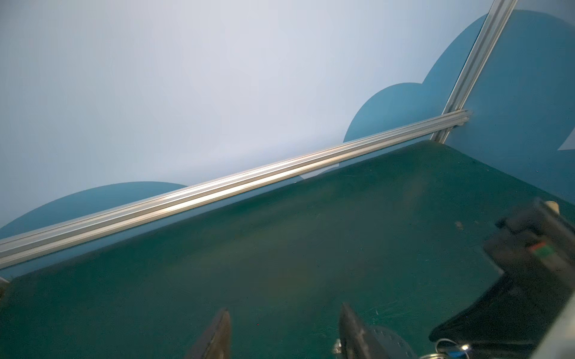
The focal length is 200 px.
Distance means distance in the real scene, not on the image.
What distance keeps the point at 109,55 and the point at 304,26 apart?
302 mm

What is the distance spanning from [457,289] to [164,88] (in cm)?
56.5

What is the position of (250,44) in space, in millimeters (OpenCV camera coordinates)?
(-55, -242, 337)

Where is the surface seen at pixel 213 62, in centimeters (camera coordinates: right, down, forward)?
(-11.4, -20.8, 32.9)

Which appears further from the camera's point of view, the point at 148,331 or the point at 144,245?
the point at 144,245

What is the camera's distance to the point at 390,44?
1.448ft

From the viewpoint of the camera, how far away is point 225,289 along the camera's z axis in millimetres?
340

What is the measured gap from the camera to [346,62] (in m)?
0.426

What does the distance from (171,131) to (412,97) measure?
61.3 centimetres

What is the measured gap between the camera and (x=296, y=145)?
497 millimetres

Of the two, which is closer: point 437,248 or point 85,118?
point 85,118

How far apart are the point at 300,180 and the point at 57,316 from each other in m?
0.513

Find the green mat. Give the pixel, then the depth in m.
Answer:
[280, 248], 0.395 m

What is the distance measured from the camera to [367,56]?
1.432ft

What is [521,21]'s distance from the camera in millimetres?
480

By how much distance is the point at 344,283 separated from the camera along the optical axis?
0.344 metres

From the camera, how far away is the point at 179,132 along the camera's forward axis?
366 millimetres

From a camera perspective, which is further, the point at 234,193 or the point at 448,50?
the point at 448,50
